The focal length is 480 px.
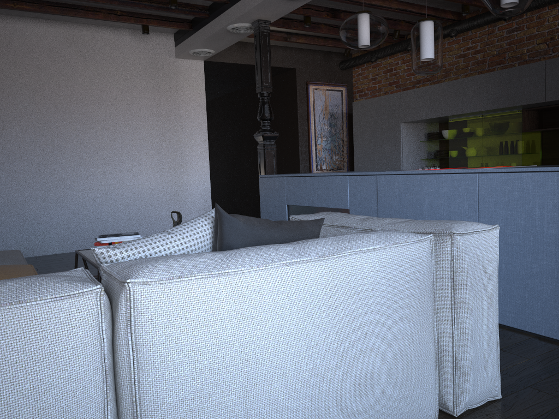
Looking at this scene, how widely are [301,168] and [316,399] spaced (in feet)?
20.8

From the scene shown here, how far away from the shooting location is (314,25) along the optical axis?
6102 millimetres

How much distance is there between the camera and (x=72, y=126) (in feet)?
19.0

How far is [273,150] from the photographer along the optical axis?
16.4ft

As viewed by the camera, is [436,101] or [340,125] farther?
[340,125]

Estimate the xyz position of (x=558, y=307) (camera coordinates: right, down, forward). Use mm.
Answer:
(1329, 452, 2308)

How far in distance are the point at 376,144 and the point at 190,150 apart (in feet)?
8.31

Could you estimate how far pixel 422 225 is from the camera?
5.89ft

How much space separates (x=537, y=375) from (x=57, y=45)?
5817 mm

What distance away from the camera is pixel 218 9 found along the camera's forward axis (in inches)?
204

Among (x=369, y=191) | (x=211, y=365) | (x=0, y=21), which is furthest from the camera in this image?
(x=0, y=21)

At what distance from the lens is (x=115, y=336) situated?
3.70ft

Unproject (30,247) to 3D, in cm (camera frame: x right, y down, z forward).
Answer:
(-289, 41, 564)

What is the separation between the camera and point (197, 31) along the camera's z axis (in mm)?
5708

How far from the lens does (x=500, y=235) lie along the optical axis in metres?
2.54

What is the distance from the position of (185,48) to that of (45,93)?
5.71ft

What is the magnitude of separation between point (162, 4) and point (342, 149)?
3741 millimetres

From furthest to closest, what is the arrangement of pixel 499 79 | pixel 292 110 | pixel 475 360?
pixel 292 110
pixel 499 79
pixel 475 360

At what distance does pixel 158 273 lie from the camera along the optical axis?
3.78 ft

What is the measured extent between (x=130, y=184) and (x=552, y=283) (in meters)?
5.07

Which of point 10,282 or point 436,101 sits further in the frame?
point 436,101

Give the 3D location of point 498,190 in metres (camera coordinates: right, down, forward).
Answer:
(1.14, -0.11, 2.53)

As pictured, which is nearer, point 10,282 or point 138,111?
point 10,282
